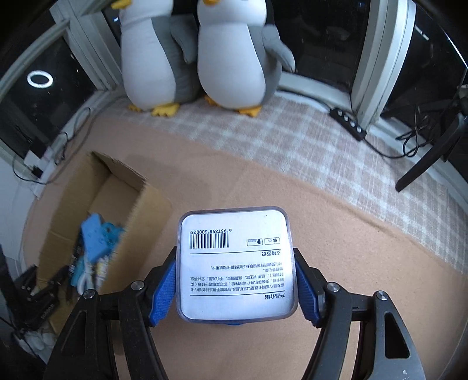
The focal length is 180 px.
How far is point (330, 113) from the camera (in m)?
0.24
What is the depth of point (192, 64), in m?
0.23
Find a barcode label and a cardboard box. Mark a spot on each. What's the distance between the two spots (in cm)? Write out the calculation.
Barcode label: pixel (205, 240), depth ≈ 9.7 cm
Cardboard box: pixel (103, 186), depth ≈ 24.0 cm
Difference across the image ≈ 20.8 cm
Depth difference = 24.0 - 9.7 = 14.3 cm
Distance = √(difference across the image² + depth difference²) = √(20.8² + 14.3²) = 25.2 cm
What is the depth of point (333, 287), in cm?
6.9
